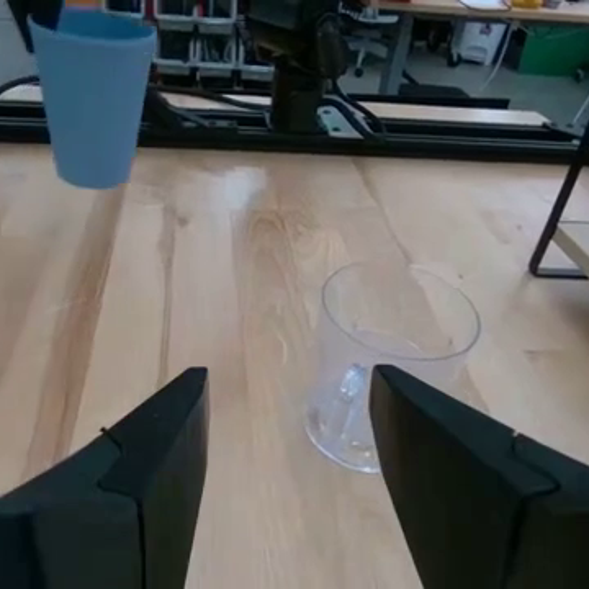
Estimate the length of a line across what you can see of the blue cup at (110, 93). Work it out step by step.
Real span ≈ 7.1 cm
Edge pixels: (45, 105), (147, 87)
Apparent span = sqrt((147 - 45)^2 + (105 - 87)^2) = 104 px
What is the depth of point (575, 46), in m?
3.605
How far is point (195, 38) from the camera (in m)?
1.959
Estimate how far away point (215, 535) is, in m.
0.236
